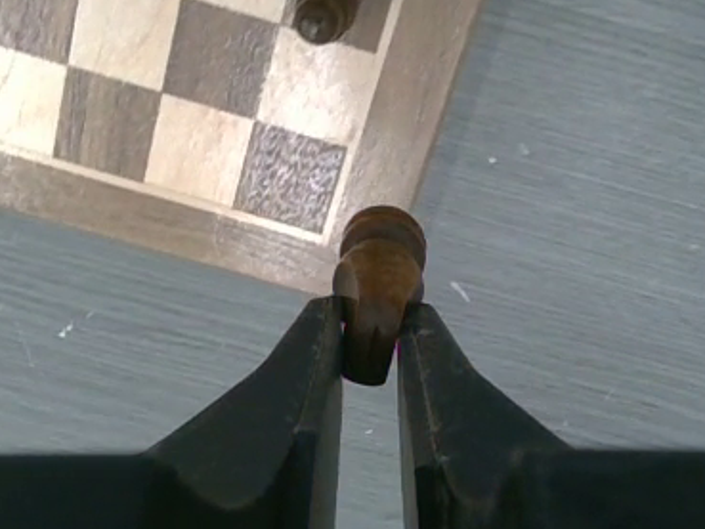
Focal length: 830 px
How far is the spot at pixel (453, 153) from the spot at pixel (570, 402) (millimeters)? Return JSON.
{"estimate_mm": 109}
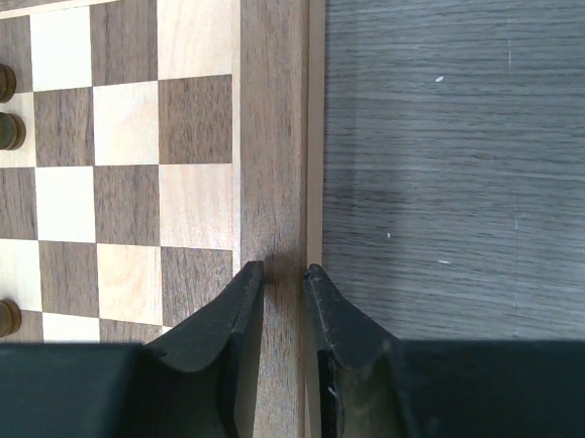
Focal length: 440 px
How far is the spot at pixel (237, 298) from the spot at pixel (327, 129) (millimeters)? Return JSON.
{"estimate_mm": 81}
